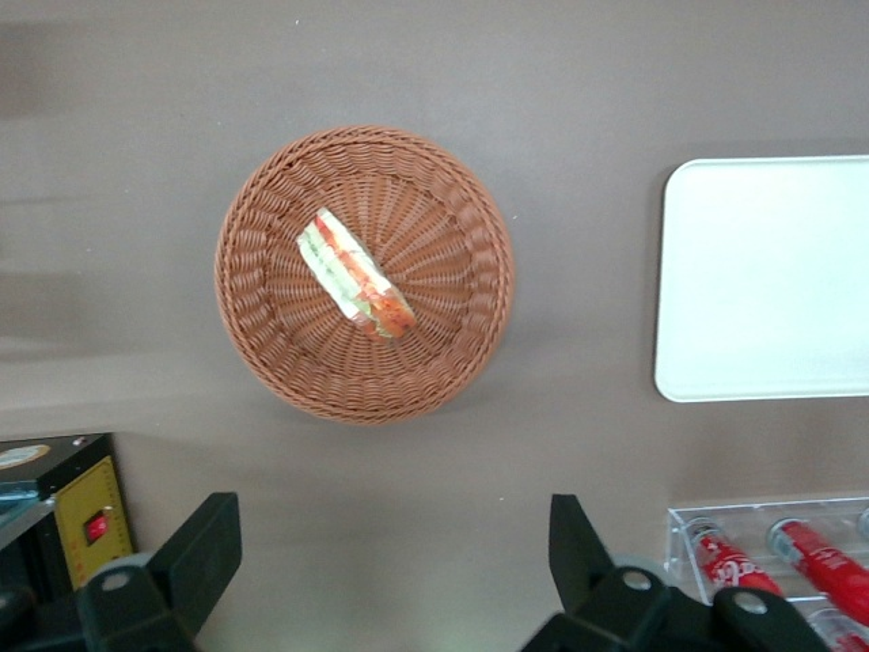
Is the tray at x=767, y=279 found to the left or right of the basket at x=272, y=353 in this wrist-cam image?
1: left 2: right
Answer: 2
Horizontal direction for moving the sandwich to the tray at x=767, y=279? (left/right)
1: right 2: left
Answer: 1
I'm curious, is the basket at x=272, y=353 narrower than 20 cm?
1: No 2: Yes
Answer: 1
